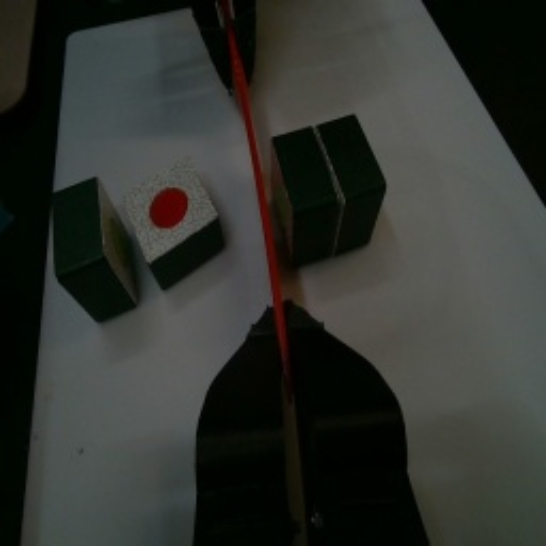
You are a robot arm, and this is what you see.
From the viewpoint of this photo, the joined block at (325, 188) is 13cm away.
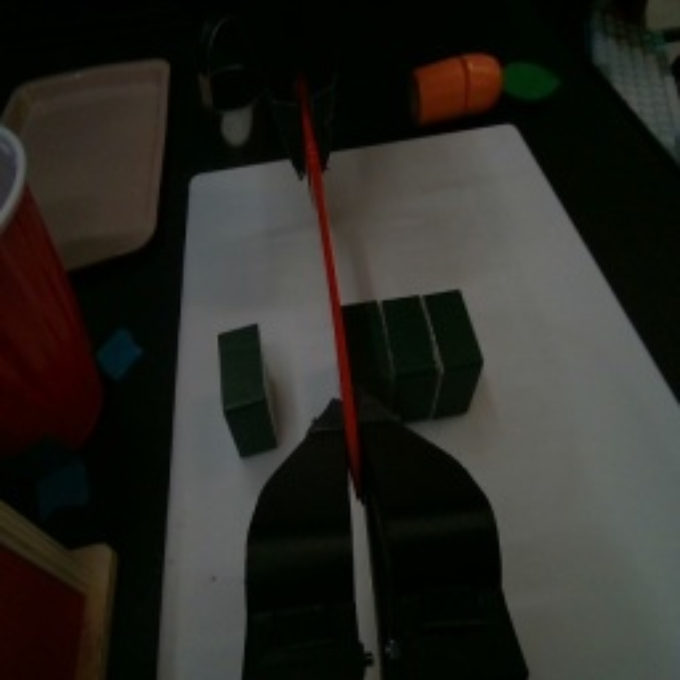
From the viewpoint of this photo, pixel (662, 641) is 16cm away.
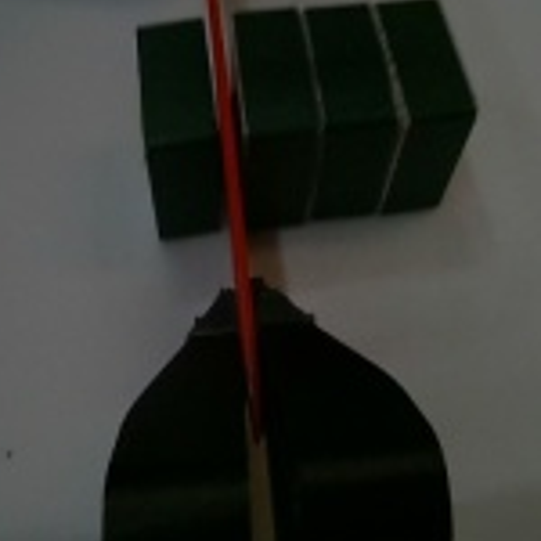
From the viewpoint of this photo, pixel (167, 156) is 14cm away.
